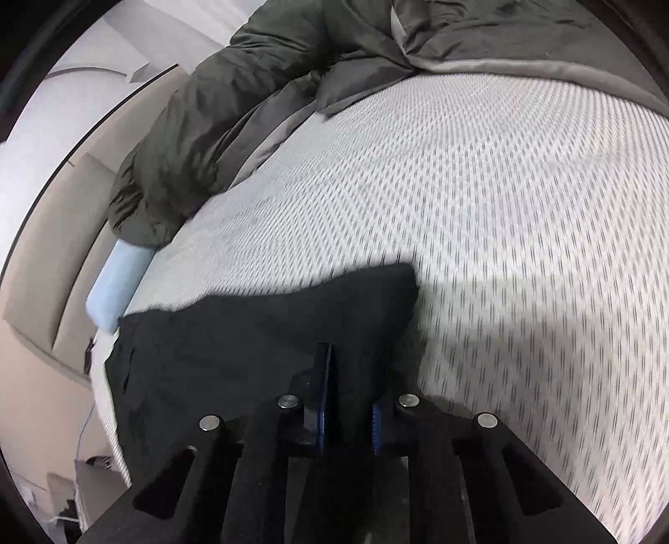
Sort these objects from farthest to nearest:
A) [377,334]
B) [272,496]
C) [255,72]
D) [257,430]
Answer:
[255,72], [377,334], [257,430], [272,496]

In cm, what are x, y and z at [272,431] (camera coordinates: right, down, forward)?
(-2.0, 4.2, 6.2)

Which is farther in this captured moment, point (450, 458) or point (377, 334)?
point (377, 334)

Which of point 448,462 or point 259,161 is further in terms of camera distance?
point 259,161

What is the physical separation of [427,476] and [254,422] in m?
0.05

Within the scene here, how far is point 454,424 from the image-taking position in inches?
2.53

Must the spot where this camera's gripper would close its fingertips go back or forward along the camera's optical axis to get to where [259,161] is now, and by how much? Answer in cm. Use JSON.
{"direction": "forward", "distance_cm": 30.9}

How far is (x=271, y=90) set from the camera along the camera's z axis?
40.4 centimetres

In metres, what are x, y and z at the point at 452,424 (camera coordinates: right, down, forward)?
(0.033, 0.043, 0.064)

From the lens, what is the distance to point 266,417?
0.07m

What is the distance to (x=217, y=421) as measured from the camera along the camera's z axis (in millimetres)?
66

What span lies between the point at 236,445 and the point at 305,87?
0.56 m

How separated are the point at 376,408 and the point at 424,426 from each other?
0.059ft

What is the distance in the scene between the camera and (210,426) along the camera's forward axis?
6.3 cm

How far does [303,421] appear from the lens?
72 mm

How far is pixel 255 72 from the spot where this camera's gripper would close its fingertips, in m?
0.55

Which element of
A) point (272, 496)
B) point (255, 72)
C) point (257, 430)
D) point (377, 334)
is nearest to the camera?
point (272, 496)

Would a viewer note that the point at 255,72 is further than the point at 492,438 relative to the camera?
Yes

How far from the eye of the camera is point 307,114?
420 mm

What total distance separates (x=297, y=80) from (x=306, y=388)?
546 millimetres

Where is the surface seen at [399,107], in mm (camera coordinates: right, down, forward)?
(71, -221, 260)

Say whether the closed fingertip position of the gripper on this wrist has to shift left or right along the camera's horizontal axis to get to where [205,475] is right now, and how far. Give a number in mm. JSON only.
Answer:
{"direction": "left", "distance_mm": 35}

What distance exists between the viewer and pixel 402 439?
64mm

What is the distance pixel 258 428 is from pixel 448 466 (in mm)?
53

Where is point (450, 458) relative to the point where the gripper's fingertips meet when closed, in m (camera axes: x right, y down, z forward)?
(0.027, 0.009, -0.078)

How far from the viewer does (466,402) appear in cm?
9.2
